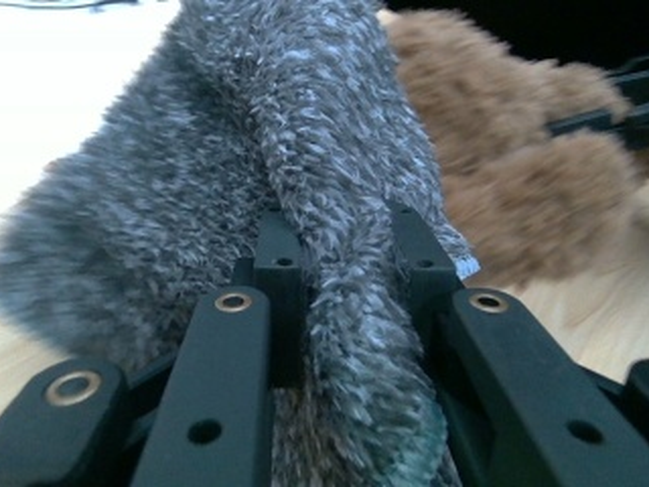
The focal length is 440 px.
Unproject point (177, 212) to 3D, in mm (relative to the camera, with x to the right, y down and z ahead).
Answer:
(-42, -9, 124)

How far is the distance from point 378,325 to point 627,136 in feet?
0.736

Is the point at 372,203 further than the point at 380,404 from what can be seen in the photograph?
Yes

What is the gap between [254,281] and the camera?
3.23 inches

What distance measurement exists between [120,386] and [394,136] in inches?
3.48

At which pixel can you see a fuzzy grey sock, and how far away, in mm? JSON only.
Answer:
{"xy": [244, 191], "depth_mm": 124}

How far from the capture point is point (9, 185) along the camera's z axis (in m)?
0.259

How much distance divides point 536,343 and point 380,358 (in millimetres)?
26

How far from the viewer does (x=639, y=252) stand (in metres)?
0.306

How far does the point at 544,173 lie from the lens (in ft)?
0.713

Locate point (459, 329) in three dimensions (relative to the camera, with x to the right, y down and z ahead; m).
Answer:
(0.022, 0.014, 0.072)

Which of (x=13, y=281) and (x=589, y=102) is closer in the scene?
(x=13, y=281)

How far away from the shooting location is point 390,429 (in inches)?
2.96

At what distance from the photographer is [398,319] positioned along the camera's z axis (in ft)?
0.278

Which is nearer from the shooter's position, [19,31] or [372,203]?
[372,203]

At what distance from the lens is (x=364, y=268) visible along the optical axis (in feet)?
0.296

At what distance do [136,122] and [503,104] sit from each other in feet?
0.569

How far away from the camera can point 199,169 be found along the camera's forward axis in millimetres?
128
